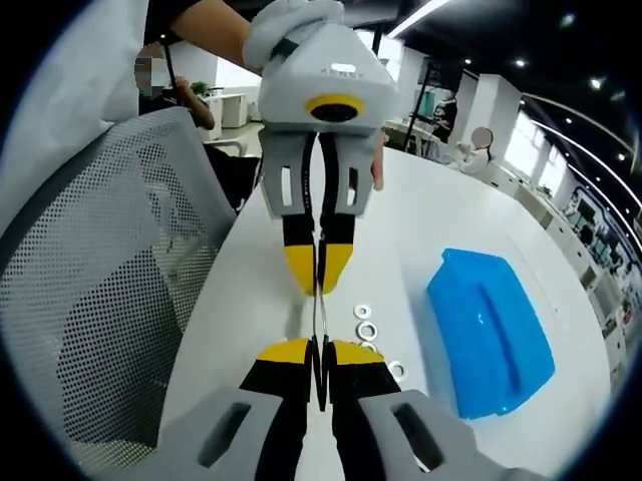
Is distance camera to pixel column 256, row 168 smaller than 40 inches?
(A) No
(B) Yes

B

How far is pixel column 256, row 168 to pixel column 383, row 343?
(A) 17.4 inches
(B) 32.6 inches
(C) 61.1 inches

B

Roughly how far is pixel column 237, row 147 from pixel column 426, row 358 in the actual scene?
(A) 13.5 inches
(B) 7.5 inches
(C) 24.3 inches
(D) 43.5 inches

D

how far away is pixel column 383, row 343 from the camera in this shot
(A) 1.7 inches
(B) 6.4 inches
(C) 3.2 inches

B

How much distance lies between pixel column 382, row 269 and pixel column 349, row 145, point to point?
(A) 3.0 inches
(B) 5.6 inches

B

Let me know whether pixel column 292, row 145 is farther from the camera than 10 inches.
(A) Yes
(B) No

B

